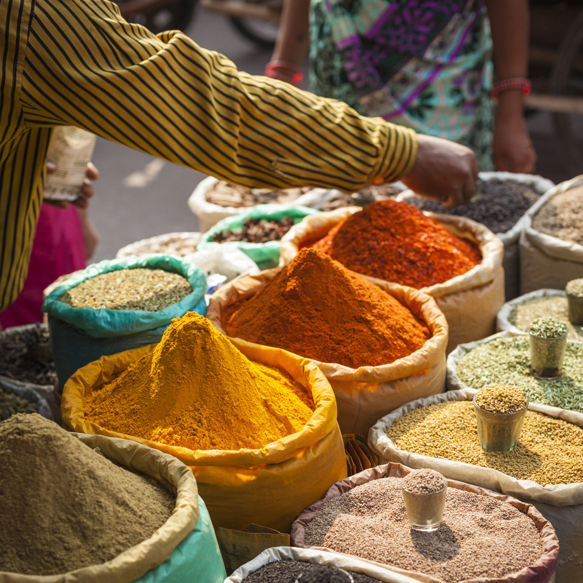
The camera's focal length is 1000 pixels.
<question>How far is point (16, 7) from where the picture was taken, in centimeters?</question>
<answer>143.3</answer>
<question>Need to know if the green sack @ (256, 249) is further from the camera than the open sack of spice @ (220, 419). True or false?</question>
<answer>true</answer>
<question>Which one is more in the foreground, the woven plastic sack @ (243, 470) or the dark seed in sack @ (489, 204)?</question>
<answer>woven plastic sack</answer>
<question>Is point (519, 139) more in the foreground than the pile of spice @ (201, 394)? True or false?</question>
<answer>false</answer>
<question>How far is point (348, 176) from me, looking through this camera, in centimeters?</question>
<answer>181.3</answer>
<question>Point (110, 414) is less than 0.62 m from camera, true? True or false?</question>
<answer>false</answer>
